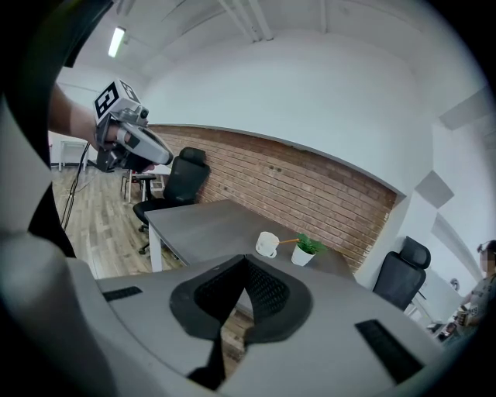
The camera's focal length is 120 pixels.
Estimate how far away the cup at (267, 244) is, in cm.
54.6
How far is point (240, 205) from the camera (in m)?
1.131
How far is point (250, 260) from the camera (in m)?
0.097
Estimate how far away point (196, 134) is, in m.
1.364
